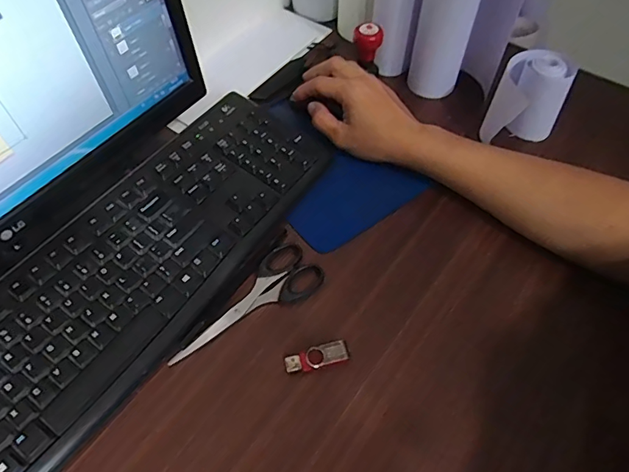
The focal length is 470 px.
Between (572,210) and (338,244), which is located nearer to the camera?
(572,210)

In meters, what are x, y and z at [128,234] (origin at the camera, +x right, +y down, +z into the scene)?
(-0.172, -0.001, 0.434)

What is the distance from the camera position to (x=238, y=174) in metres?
0.482

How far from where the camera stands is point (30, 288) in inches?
15.71

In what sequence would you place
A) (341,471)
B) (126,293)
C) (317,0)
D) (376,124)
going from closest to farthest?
(341,471) < (126,293) < (376,124) < (317,0)

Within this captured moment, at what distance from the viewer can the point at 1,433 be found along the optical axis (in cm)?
34.5

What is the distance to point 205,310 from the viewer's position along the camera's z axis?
0.417m

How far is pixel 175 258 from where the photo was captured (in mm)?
425

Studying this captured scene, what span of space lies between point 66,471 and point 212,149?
312mm

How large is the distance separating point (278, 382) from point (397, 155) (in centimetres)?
25.6

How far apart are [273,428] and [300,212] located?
0.214 metres

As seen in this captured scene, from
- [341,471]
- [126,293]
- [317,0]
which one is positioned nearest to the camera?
[341,471]

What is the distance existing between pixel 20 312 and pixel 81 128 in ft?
0.526

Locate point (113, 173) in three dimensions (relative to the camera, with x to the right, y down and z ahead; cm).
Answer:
(-21.2, -6.6, 49.3)

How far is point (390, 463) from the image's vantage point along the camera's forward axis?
0.354 m

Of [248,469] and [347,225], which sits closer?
[248,469]

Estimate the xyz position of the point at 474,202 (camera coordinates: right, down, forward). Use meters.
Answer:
(0.163, -0.034, 0.477)

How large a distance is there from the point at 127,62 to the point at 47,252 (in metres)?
0.182

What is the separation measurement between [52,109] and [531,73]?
0.457 metres

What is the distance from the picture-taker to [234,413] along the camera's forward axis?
37.3 cm

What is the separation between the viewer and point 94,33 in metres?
0.353

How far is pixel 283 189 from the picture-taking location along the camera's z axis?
48.0 cm

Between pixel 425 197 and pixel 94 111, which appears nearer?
pixel 94 111
